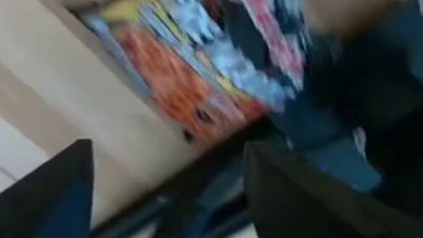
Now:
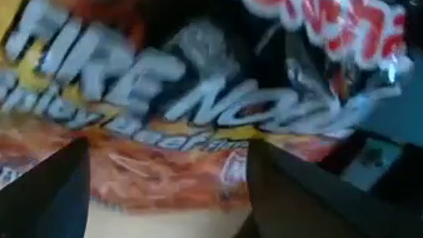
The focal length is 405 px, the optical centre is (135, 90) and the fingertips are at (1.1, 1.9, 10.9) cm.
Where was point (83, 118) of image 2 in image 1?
[170, 38]
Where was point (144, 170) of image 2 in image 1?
[174, 80]
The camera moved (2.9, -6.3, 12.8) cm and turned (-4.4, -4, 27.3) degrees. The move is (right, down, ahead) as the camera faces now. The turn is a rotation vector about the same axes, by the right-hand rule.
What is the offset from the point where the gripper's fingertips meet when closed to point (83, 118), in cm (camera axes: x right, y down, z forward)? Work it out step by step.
In image 1: (170, 38)
Lens distortion: small
Without the rotation = (170, 38) rotated by (4.4, 4, -27.3) degrees = (163, -10)
Shift in y = -10 - 118 = -128 px
Pixels from centre = -10 - 90 = -100 px
Depth = (focal length * move down - pixels from centre * move ahead) / shift = (405 * (-6.3) - (-100) * 12.8) / (-128) = (-2551.5 - (-1280)) / (-128) = -1271.5 / (-128) = 9.9 cm
Right of the camera = (x - centre x) * depth / focal length = (83 - 135) * 9.9 / 405 = -1.3 cm
Down from the camera = (y - centre y) * depth / focal length = (118 - 90) * 9.9 / 405 = 0.7 cm
Offset = (right, down, depth) - fingertips = (-1.3, 0.7, 9.9) - (1.1, 1.9, 10.9) = (-2.4, -1.2, -1.0) cm
Would the fingertips close on that exact spot? maybe
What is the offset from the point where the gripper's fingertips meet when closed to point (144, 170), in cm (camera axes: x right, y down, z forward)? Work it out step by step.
In image 1: (174, 80)
Lens distortion: small
Without the rotation = (174, 80) rotated by (4.4, 4, -27.3) degrees = (186, 26)
Shift in y = 26 - 170 = -144 px
Pixels from centre = 26 - 90 = -64 px
Depth = (focal length * move down - pixels from centre * move ahead) / shift = (405 * (-6.3) - (-64) * 12.8) / (-144) = (-2551.5 - (-819.2)) / (-144) = -1732.3 / (-144) = 12.0 cm
Right of the camera = (x - centre x) * depth / focal length = (144 - 135) * 12.0 / 405 = 0.3 cm
Down from the camera = (y - centre y) * depth / focal length = (170 - 90) * 12.0 / 405 = 2.4 cm
Offset = (right, down, depth) - fingertips = (0.3, 2.4, 12.0) - (1.1, 1.9, 10.9) = (-0.8, 0.5, 1.1) cm
Would the fingertips close on that exact spot? maybe
